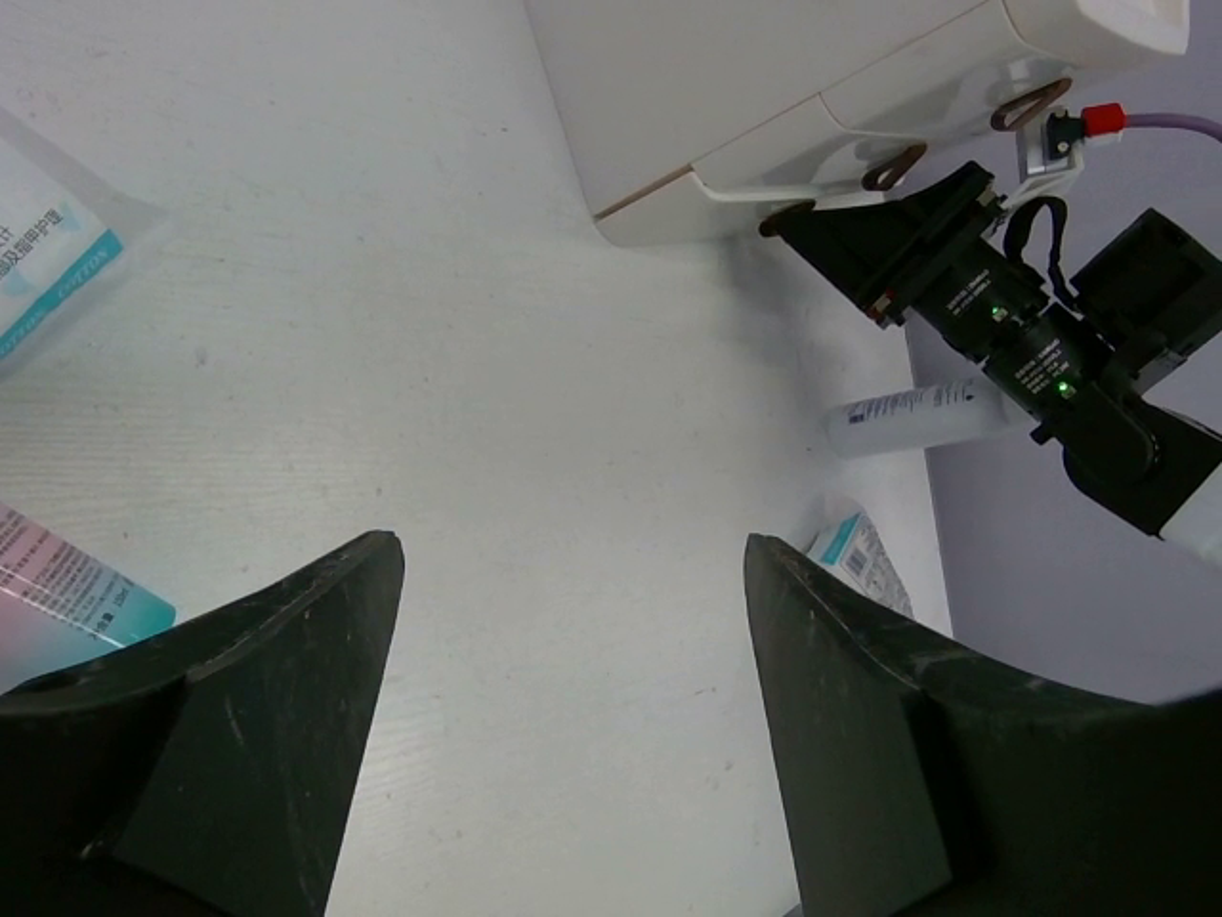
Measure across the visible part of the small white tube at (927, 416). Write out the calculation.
Physical span ≈ 4.2 cm
Edge pixels: (922, 390), (933, 446)
Span in the image = √((933 - 922)² + (446 - 390)²) = 57 px
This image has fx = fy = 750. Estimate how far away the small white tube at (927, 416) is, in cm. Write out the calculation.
Distance = focal length × physical span / span in the image = 750 × 4.2 / 57 = 55.3 cm
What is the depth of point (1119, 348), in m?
0.390
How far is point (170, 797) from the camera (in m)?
0.073
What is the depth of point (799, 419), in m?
0.560
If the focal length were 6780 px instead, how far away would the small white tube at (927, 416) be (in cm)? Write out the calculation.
Distance = focal length × physical span / span in the image = 6780 × 4.2 / 57 = 499.6 cm
